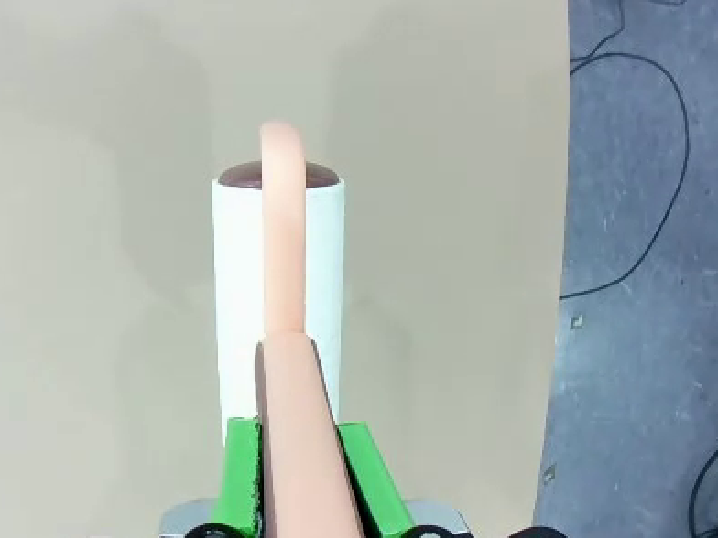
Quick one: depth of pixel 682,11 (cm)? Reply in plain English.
Pixel 682,11 sits about 118.1 centimetres away.

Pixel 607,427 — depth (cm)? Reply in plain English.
About 131.4 centimetres from the camera.

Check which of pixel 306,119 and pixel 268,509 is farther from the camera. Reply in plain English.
It's pixel 306,119.

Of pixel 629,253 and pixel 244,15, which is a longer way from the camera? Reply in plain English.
Pixel 629,253, I'd say.

